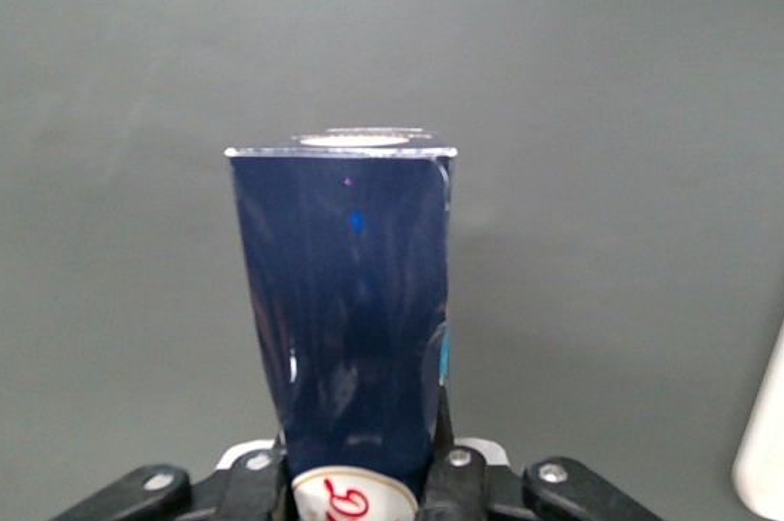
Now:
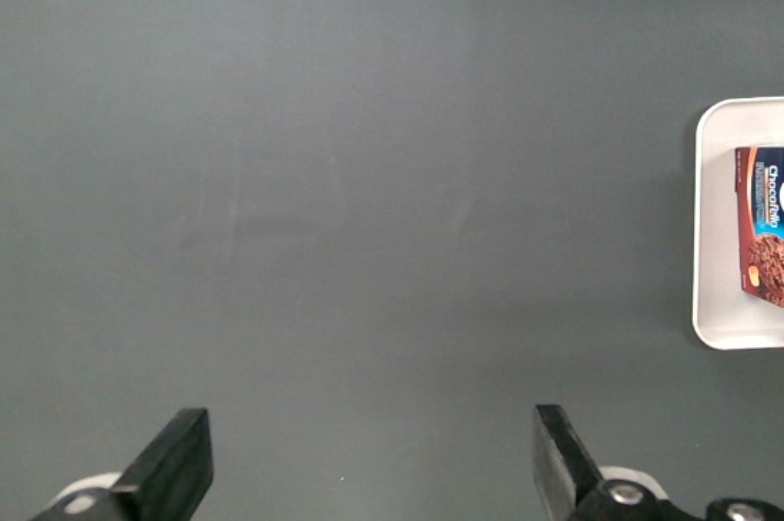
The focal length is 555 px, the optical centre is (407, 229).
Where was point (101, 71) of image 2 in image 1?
out of view
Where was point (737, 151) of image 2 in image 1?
out of view
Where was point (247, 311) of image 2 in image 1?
[112, 268]
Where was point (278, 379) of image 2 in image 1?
[129, 384]
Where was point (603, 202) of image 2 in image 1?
[674, 266]
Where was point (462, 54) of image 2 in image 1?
out of view
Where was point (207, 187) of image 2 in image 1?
[107, 60]
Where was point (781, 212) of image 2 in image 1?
out of view
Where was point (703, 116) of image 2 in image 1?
out of view
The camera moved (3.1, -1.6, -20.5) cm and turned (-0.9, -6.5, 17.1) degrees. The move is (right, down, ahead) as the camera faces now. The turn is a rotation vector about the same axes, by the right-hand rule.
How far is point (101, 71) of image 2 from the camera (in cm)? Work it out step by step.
Match in image 1: out of view, so can't triangulate
Depth by eye ≈ 58.0 cm
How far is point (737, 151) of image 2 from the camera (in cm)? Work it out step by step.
Match in image 1: out of view, so can't triangulate
Depth by eye ≈ 57.0 cm
